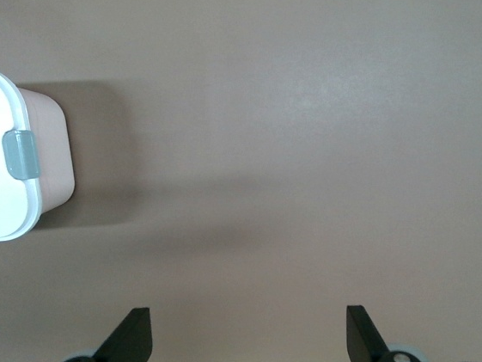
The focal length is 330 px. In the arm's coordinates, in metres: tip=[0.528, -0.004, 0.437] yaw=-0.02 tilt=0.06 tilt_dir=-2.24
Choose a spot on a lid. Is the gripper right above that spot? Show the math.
Lid: pixel (17, 193)
Where the gripper would land: (271, 184)
Offset right in the image ≈ -0.338 m
Offset up in the image ≈ 0.012 m (measured in the arm's xy plane; from this camera angle, the point appears below the landing spot)
Image right, in the arm's axes = (cos(yaw), sin(yaw)) = (cos(-0.02), sin(-0.02)) = (1.000, -0.020)
Image up, in the arm's axes = (-sin(yaw), cos(yaw)) = (0.020, 1.000)
Move = offset right × image right + offset up × image up = -0.338 × (1.000, -0.020) + 0.012 × (0.020, 1.000) = (-0.338, 0.019) m
New position = tip + move = (0.528, -0.004) + (-0.338, 0.019) = (0.190, 0.015) m
Length of the move = √((-0.338)² + 0.019²) = 0.339 m
Lined up (within 0.02 m)? 0.339 ≥ 0.02, so no
